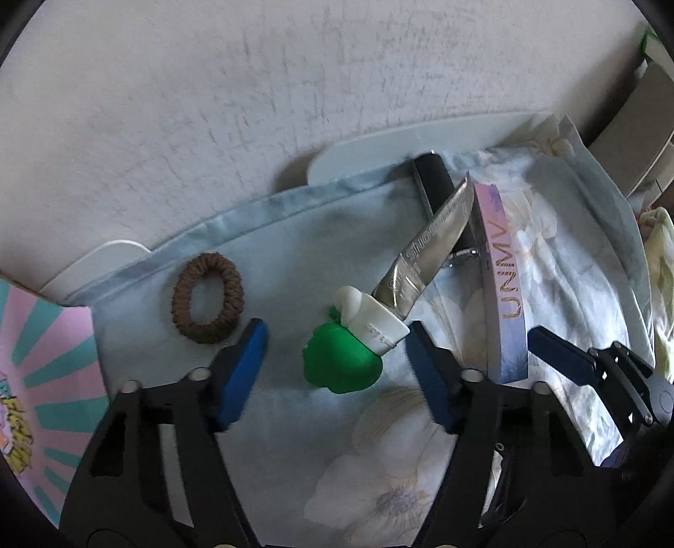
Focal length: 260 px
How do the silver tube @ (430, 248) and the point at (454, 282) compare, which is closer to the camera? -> the silver tube @ (430, 248)
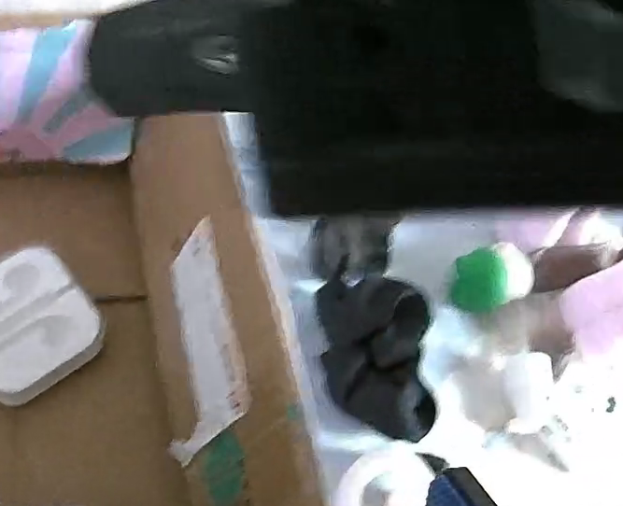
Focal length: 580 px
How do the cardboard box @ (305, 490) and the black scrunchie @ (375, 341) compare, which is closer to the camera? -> the cardboard box
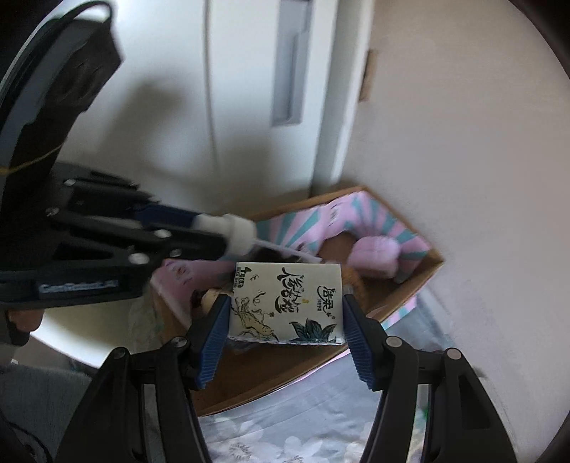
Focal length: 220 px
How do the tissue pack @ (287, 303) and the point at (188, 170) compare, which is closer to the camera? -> the tissue pack @ (287, 303)
